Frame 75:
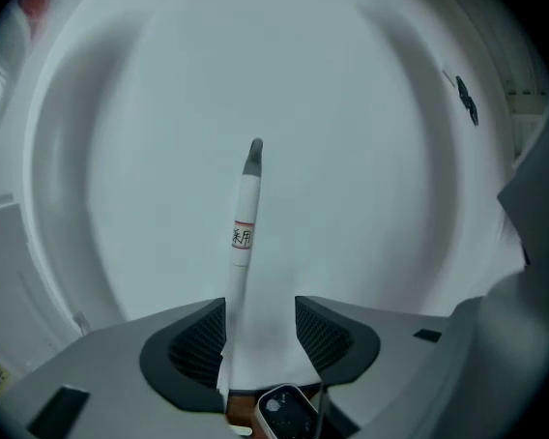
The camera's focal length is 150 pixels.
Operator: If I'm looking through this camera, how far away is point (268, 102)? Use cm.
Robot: 15.7cm
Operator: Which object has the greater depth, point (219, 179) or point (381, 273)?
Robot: point (381, 273)
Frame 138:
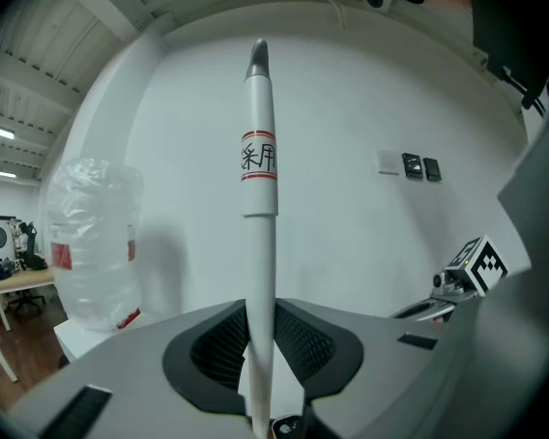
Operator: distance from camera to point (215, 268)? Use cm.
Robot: 47.0cm
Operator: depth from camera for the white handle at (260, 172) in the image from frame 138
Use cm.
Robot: 9.1cm
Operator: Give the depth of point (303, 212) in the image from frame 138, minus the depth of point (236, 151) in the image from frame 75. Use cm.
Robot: 29.8cm
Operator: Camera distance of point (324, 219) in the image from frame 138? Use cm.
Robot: 46.0cm
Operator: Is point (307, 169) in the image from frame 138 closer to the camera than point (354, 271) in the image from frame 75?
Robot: no
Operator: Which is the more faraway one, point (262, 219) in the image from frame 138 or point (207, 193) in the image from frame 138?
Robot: point (207, 193) in the image from frame 138
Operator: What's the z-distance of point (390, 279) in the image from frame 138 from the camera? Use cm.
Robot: 43.3cm
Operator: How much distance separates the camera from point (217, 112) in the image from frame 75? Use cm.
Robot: 14.9cm
